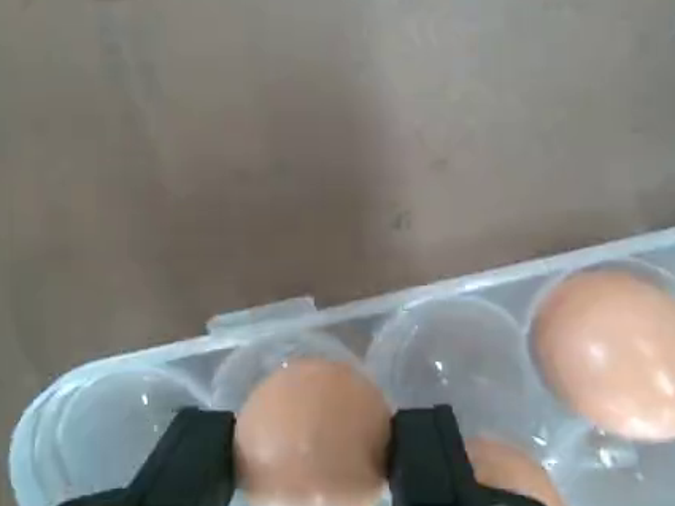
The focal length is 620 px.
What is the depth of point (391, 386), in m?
0.188
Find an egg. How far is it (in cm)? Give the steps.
Position in the image: (313, 424)
Edge pixels: (235, 448), (386, 448)
Size in pixels = 386 − 235 = 151 px
Physical size ≈ 3.2 cm
Distance from the camera = focal length × physical size / size in pixels = 620 × 3.2 / 151 = 13.1 cm
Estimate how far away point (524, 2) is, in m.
0.187
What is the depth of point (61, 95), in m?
0.191
